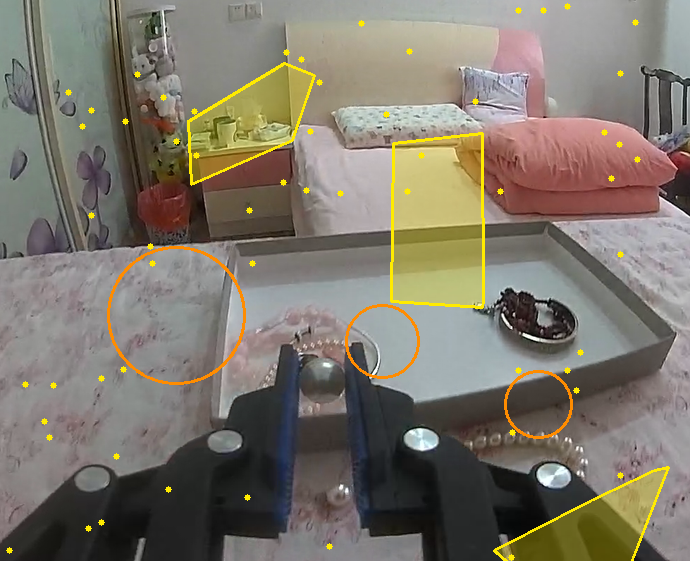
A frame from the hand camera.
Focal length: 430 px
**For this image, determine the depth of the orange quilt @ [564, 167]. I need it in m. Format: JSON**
{"answer_m": 1.19}

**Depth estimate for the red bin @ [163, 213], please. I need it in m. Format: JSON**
{"answer_m": 1.91}

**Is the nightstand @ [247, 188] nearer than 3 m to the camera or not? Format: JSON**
{"answer": true}

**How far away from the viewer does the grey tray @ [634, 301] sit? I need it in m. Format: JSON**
{"answer_m": 0.31}

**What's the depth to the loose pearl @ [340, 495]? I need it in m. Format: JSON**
{"answer_m": 0.21}

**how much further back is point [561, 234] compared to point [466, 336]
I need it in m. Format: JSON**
{"answer_m": 0.09}

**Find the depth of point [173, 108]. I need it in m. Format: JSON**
{"answer_m": 1.92}

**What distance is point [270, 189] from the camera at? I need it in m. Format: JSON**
{"answer_m": 2.05}

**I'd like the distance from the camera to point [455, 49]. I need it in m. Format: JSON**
{"answer_m": 2.09}

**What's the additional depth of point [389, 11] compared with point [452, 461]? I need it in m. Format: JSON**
{"answer_m": 1.93}

